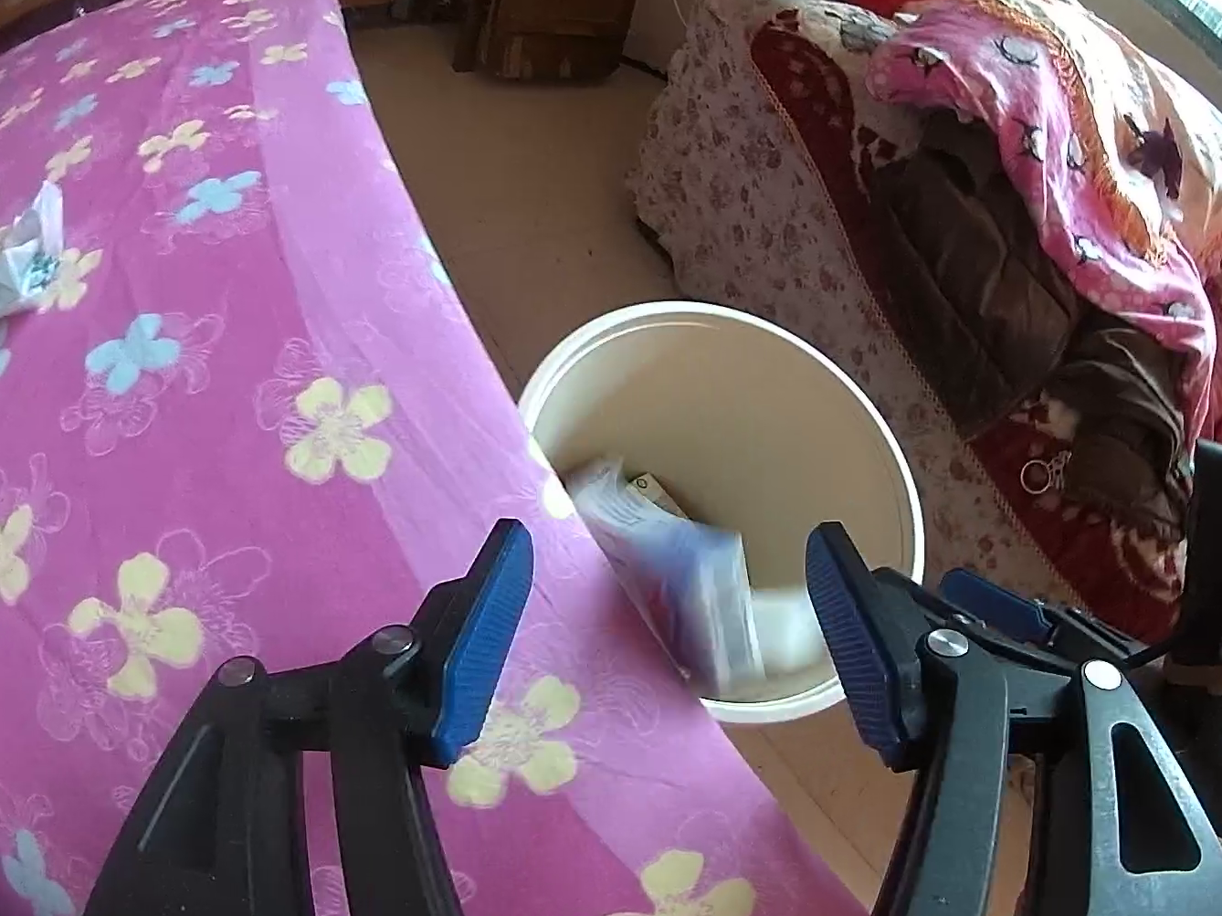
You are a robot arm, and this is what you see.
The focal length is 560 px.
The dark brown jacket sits 46.3cm from the camera.
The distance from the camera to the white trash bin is 44.3cm.
